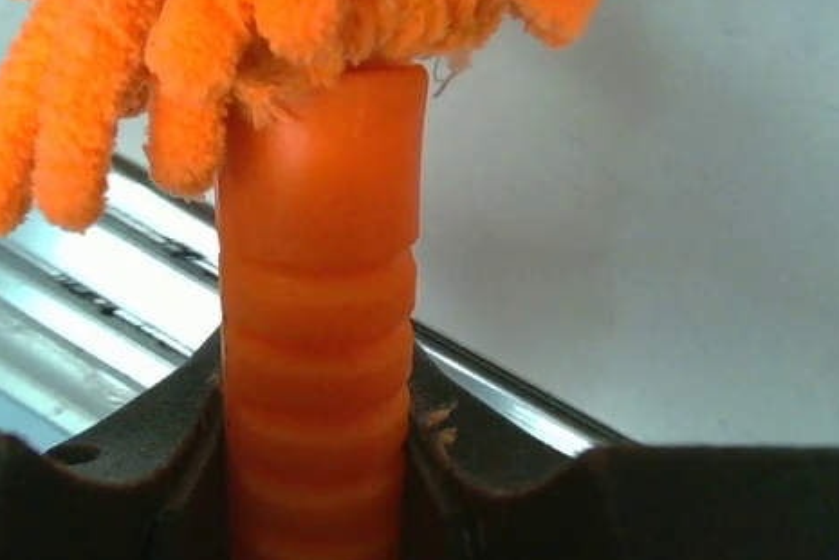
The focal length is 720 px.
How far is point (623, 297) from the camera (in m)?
0.211
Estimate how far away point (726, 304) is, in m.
0.206
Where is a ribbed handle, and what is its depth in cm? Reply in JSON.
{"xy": [318, 210], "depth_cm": 7.7}
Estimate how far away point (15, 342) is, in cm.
24.2
